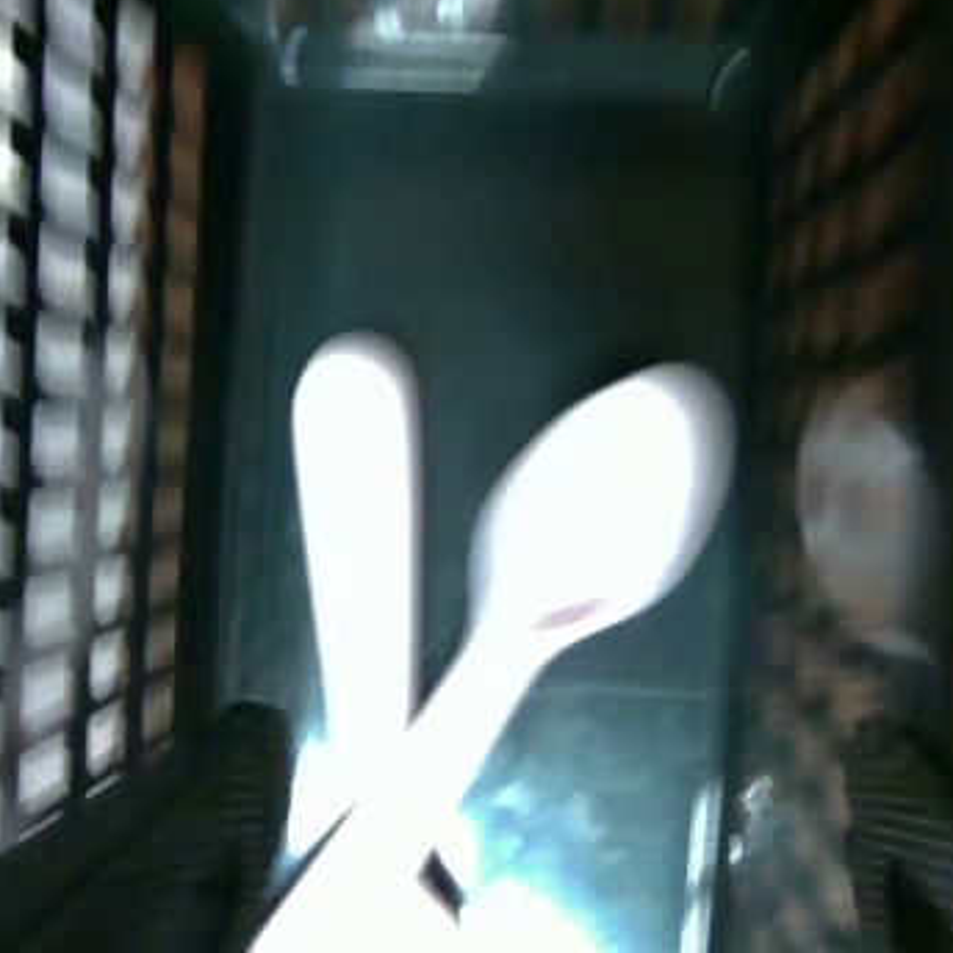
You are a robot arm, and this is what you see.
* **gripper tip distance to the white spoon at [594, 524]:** 7.4cm
